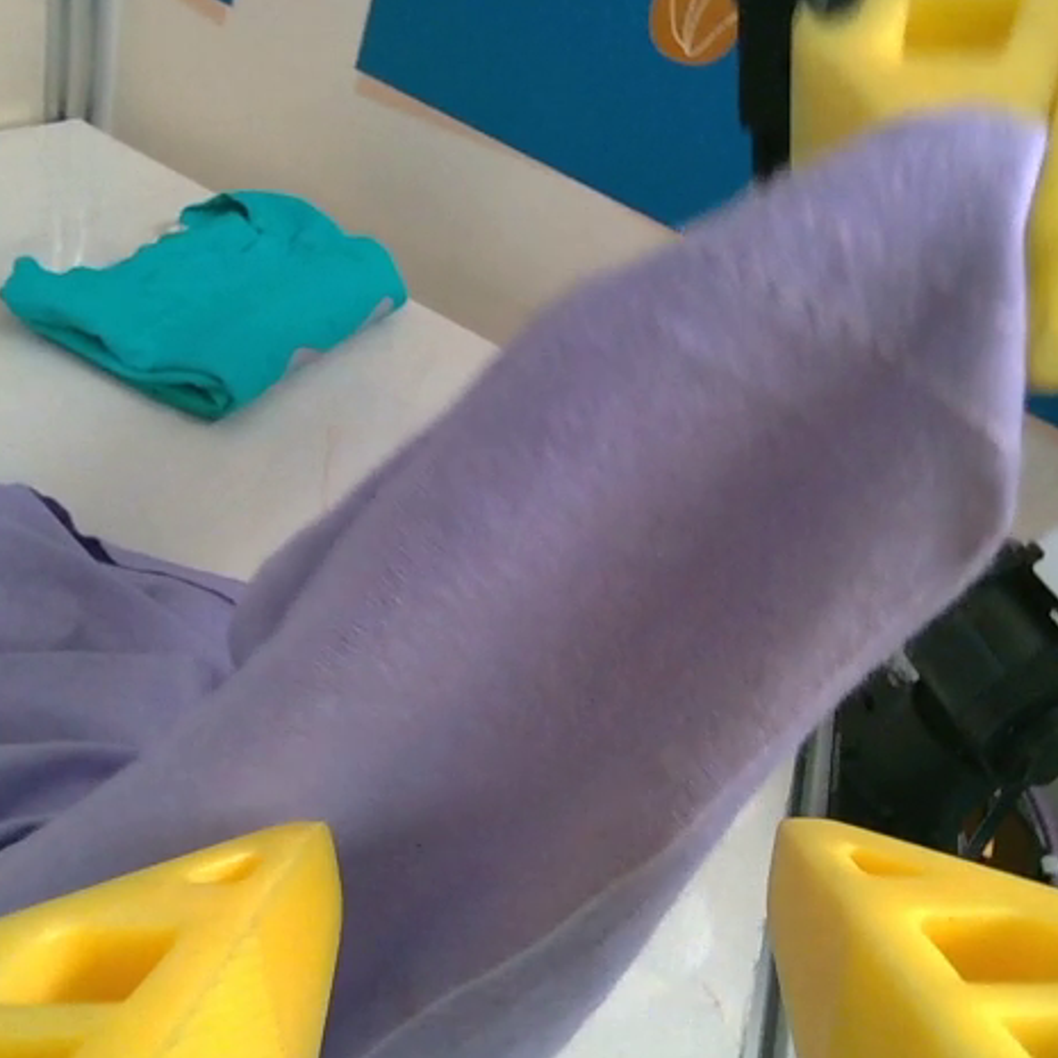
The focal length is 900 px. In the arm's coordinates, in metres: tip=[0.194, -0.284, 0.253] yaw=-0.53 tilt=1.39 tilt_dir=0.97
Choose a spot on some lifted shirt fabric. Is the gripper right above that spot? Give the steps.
Lifted shirt fabric: at (676, 510)
Spot straight below the gripper: (532, 902)
Gap right in the image ≈ 0.000 m
Gap up in the image ≈ 0.017 m
Image right, in the arm's axes = (cos(yaw), sin(yaw)) = (cos(-0.53), sin(-0.53)) = (0.863, -0.506)
Image up, in the arm's axes = (-sin(yaw), cos(yaw)) = (0.506, 0.863)
Move = gap right × image right + gap up × image up = 0.000 × (0.863, -0.506) + 0.017 × (0.506, 0.863) = (0.009, 0.015) m
Goal = tip + move = (0.194, -0.284) + (0.009, 0.015) = (0.203, -0.269) m
Distance to move = √(0.009² + 0.015²) = 0.017 m
Lined up (within 0.02 m)? 0.017 < 0.02, so yes
